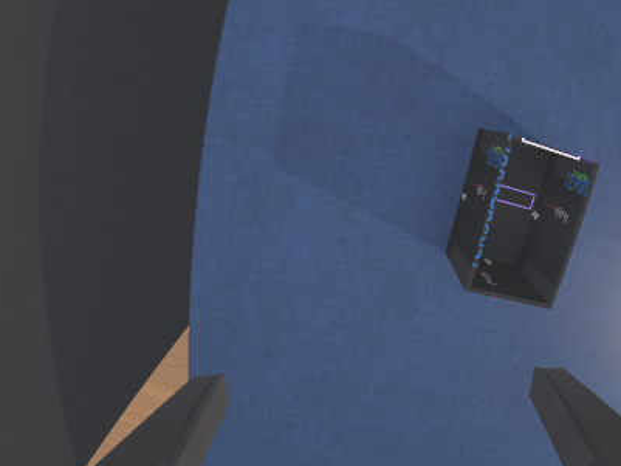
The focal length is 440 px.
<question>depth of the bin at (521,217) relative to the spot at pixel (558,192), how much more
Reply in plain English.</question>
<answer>The difference in camera distance, the bin at (521,217) minus the spot at pixel (558,192), is 3.9 centimetres.</answer>
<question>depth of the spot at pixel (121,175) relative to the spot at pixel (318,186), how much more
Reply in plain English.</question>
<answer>The difference in camera distance, the spot at pixel (121,175) minus the spot at pixel (318,186), is 41.9 centimetres.</answer>
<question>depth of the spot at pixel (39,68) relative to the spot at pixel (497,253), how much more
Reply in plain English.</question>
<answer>The difference in camera distance, the spot at pixel (39,68) minus the spot at pixel (497,253), is 15.0 centimetres.</answer>
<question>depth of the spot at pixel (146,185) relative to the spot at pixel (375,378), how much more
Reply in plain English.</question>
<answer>The difference in camera distance, the spot at pixel (146,185) minus the spot at pixel (375,378), is 49.0 centimetres.</answer>
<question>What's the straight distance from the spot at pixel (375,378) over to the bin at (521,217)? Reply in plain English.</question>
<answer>Taking depth into account, the spot at pixel (375,378) and the bin at (521,217) are 17.6 centimetres apart.</answer>
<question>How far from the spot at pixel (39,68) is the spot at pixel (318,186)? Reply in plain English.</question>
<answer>The distance separating the spot at pixel (318,186) and the spot at pixel (39,68) is roughly 41.0 centimetres.</answer>
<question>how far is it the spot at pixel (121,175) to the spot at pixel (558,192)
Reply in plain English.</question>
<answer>The segment joining the spot at pixel (121,175) and the spot at pixel (558,192) has a length of 69.1 centimetres.</answer>
